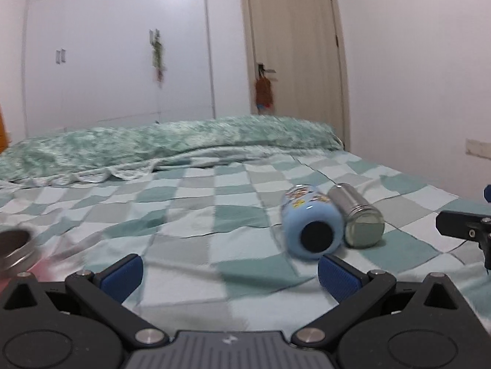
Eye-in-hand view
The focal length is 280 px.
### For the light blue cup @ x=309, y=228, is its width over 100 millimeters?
no

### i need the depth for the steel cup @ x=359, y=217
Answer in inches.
13.8 inches

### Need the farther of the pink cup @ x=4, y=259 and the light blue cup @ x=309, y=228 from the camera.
the light blue cup

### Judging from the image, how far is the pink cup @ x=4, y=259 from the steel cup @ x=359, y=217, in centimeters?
40.6 centimeters

